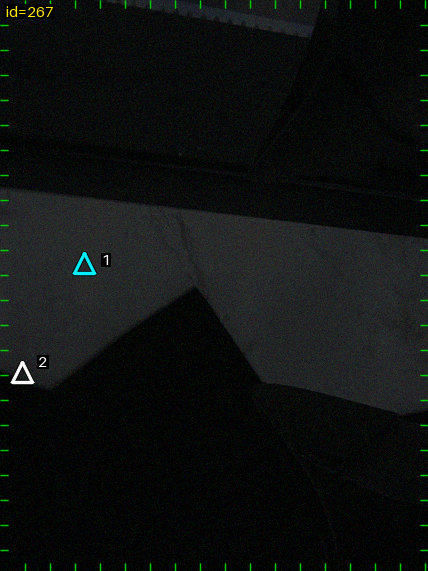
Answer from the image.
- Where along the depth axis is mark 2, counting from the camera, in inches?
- 9.3 in.
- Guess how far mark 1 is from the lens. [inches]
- 9.8 in.
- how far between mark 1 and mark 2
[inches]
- 3.3 in.
